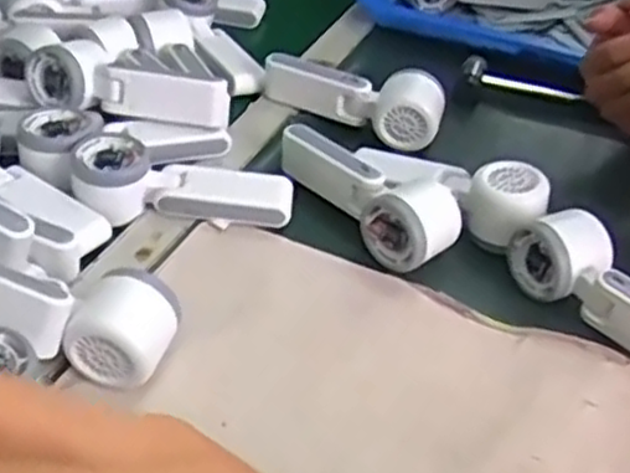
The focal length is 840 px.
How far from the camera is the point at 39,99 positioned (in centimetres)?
70.9

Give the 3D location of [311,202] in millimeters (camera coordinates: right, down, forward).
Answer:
(-3, -27, 686)

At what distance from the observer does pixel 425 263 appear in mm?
636

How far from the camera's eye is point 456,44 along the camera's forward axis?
882 mm

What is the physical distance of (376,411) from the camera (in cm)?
53.1

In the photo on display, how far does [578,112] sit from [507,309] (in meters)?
0.29

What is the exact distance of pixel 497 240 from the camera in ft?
2.10

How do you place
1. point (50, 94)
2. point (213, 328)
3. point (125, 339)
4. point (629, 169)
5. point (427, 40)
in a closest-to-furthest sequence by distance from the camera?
point (125, 339) → point (213, 328) → point (50, 94) → point (629, 169) → point (427, 40)

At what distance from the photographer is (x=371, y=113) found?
74.1cm

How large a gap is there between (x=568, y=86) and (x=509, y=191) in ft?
0.94

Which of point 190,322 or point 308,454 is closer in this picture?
point 308,454

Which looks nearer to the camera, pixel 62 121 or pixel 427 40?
pixel 62 121

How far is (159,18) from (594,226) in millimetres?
457

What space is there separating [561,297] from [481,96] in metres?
0.29

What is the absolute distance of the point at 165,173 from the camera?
65.6cm

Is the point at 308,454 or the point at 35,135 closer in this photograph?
the point at 308,454

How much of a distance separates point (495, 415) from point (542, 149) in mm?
374

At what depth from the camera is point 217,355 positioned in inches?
21.47

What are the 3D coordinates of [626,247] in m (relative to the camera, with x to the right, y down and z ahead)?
(0.258, 0.009, 0.702)

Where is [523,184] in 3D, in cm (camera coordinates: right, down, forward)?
(15.7, -3.9, 63.5)

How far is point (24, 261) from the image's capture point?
58.1 cm

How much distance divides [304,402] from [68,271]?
194mm

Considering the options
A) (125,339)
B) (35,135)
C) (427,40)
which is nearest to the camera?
(125,339)
